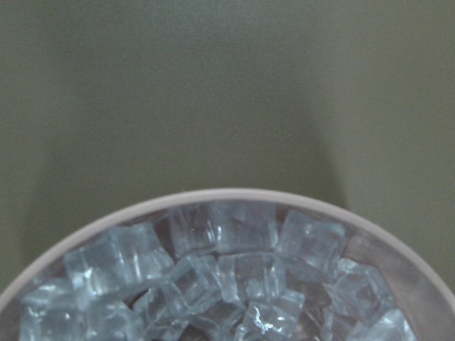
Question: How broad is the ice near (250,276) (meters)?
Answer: 0.033 meters.

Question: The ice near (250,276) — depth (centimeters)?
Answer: 16.6 centimeters.

